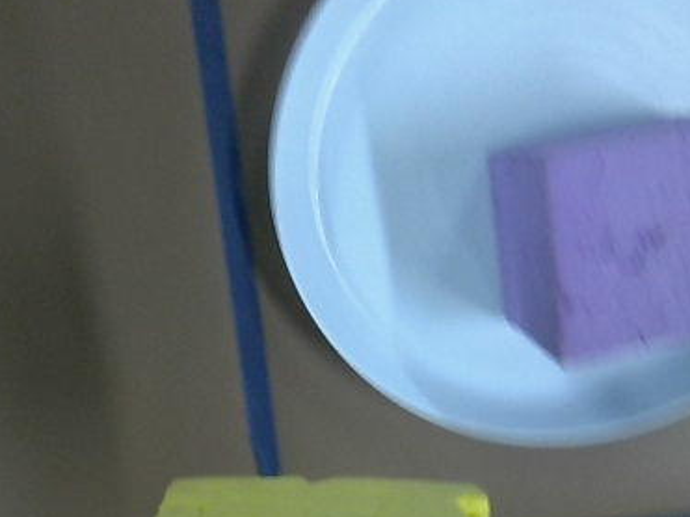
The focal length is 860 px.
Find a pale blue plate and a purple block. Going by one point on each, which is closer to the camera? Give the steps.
Pale blue plate: at (451, 47), depth ≈ 28.1 cm
Purple block: at (633, 233), depth ≈ 23.2 cm
Compare the depths: 23.2 < 28.1
Closer: purple block
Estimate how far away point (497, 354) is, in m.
0.304
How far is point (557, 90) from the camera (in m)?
0.283
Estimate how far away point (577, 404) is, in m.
0.303
